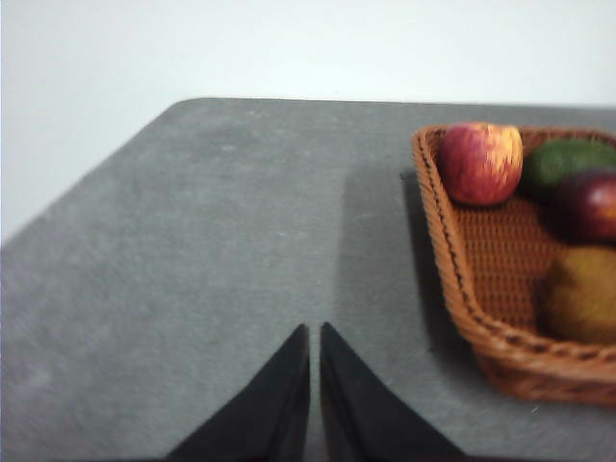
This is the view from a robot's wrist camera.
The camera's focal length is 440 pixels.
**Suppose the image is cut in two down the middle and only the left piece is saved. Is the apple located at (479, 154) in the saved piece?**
no

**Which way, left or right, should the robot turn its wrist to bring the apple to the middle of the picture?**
right

